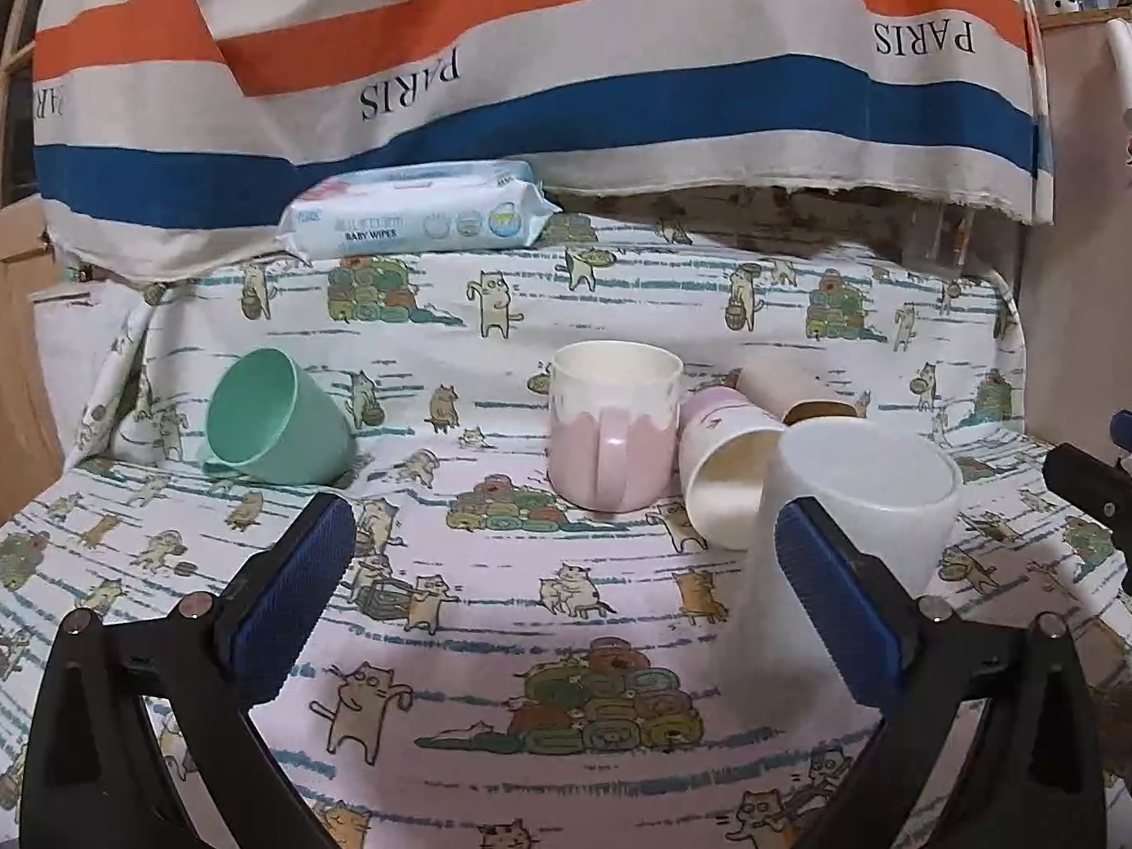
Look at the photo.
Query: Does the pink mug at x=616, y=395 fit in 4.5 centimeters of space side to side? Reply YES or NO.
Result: NO.
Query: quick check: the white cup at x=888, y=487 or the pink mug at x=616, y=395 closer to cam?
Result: The white cup.
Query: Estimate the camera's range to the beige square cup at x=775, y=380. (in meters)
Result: Around 0.361 meters.
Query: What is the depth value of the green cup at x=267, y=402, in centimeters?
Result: Around 33.1 centimeters.
